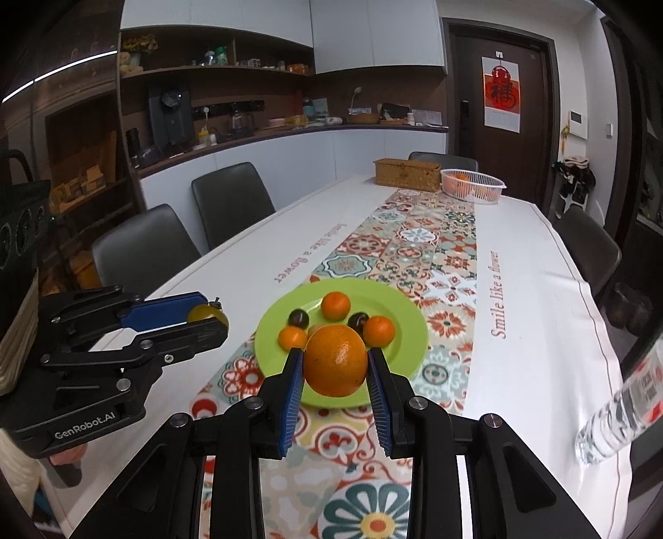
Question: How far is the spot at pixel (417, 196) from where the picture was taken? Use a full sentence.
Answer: Seen from the camera, the spot at pixel (417, 196) lies at a depth of 0.83 m.

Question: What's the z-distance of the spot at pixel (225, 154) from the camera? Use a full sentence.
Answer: In this image, the depth of the spot at pixel (225, 154) is roughly 1.03 m.

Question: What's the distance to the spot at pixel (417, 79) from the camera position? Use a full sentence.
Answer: The image puts the spot at pixel (417, 79) at a depth of 1.48 m.

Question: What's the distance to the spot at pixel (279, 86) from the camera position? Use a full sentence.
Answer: Measured from the camera, the spot at pixel (279, 86) is 1.64 m away.

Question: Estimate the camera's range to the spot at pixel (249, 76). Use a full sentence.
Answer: The distance between the lens and the spot at pixel (249, 76) is 1.29 m.

